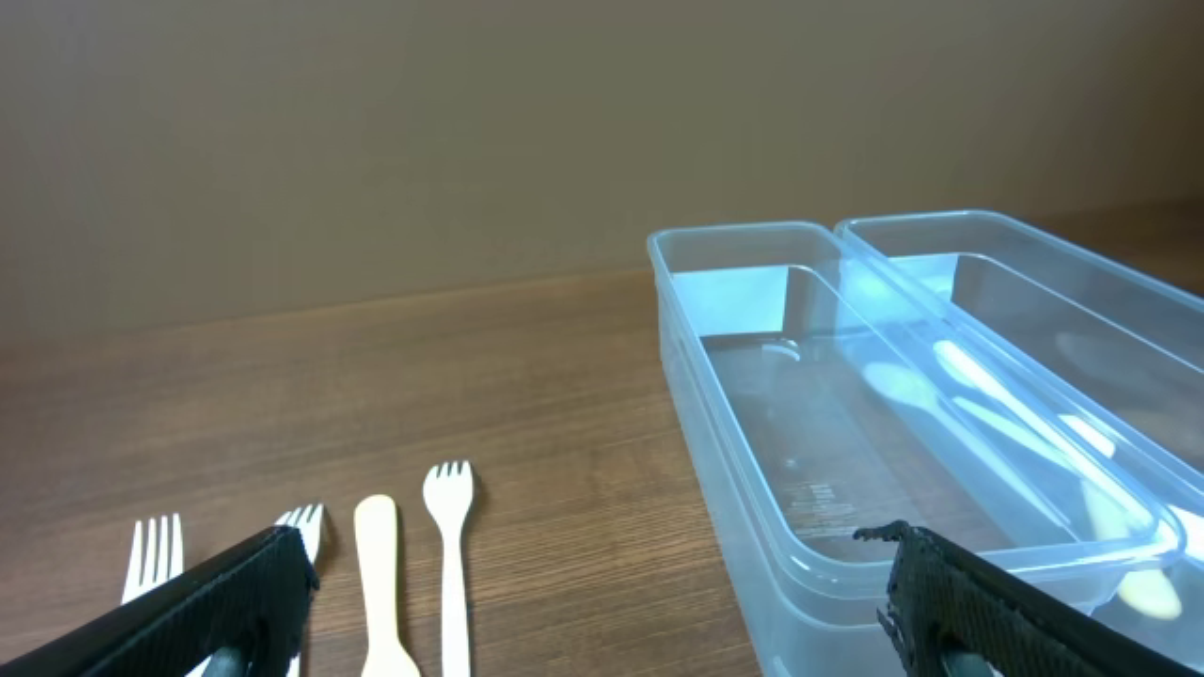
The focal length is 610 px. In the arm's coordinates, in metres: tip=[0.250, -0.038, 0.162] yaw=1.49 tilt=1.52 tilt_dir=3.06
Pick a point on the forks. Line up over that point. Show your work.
Forks: at (448, 563)
Spot straight below the gripper: below the image
Gap right in the image: about -0.084 m
Gap up in the image: about 0.151 m
Image right, in the arm's axes = (cos(yaw), sin(yaw)) = (cos(1.49), sin(1.49)) = (0.081, 0.997)
Image up, in the arm's axes = (-sin(yaw), cos(yaw)) = (-0.997, 0.081)
Move = gap right * image right + gap up * image up = -0.084 * (0.081, 0.997) + 0.151 * (-0.997, 0.081) = (-0.157, -0.072) m
Target = tip + move = (0.250, -0.038) + (-0.157, -0.072) = (0.093, -0.110) m
Length of the move = sqrt((-0.157)^2 + (-0.072)^2) = 0.173 m
Lined up already (within 0.02 m)? 0.173 >= 0.02, so no
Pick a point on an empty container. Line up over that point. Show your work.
Empty container: at (742, 245)
Spot straight below the gripper: below the image
Gap right in the image: about 0.102 m
Gap up in the image: about 0.364 m
Image right, in the arm's axes = (cos(yaw), sin(yaw)) = (cos(1.49), sin(1.49)) = (0.081, 0.997)
Image up, in the arm's axes = (-sin(yaw), cos(yaw)) = (-0.997, 0.081)
Move = gap right * image right + gap up * image up = 0.102 * (0.081, 0.997) + 0.364 * (-0.997, 0.081) = (-0.355, 0.131) m
Target = tip + move = (0.250, -0.038) + (-0.355, 0.131) = (-0.105, 0.093) m
Length of the move = sqrt((-0.355)^2 + 0.131^2) = 0.378 m
Lined up already (within 0.02 m)? 0.378 >= 0.02, so no
